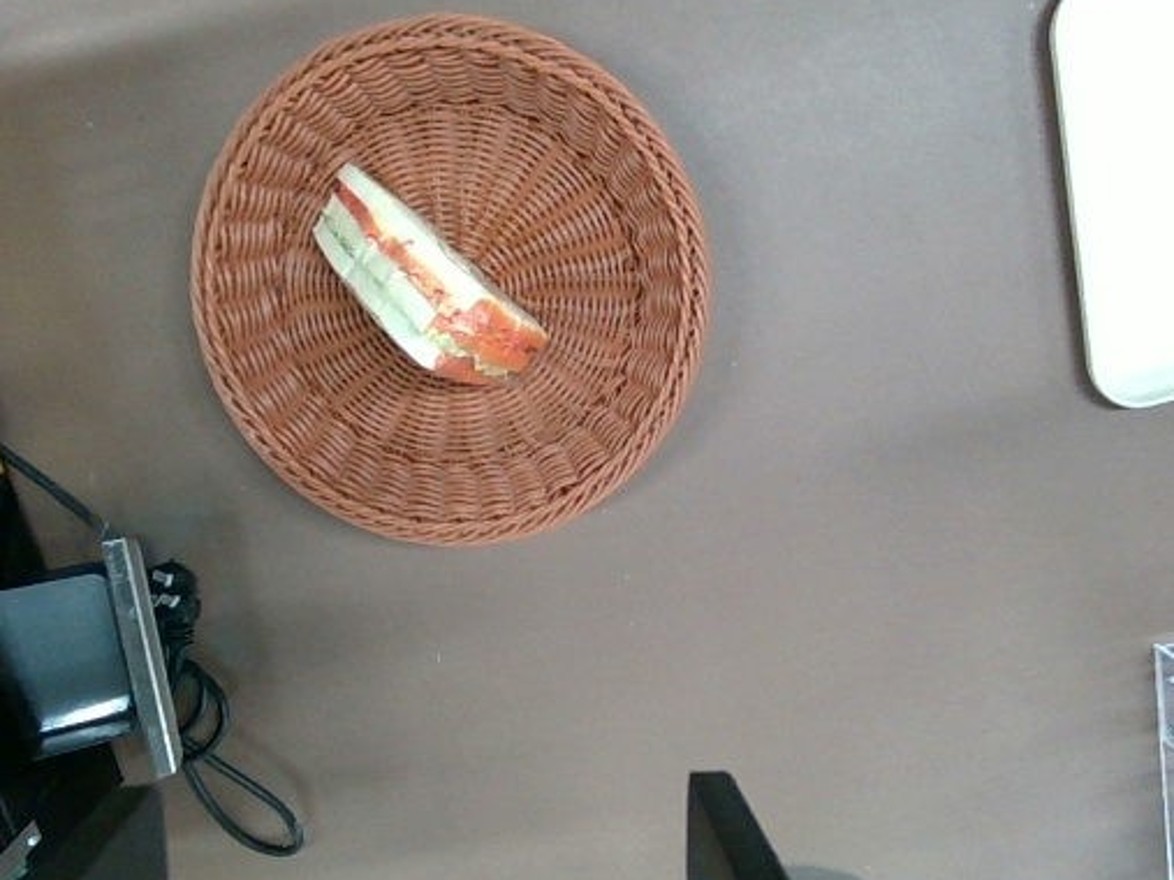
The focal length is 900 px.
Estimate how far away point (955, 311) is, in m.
0.57
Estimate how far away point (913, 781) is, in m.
0.65
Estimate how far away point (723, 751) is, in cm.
63.8
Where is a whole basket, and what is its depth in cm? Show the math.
Position in the image: (526, 156)
Opposite edges: (450, 17), (450, 543)
Apparent size = 543 - 17 = 526 px
Physical size ≈ 29.2 cm
Depth = focal length * physical size / apparent size = 900 * 29.2 / 526 = 50.0 cm
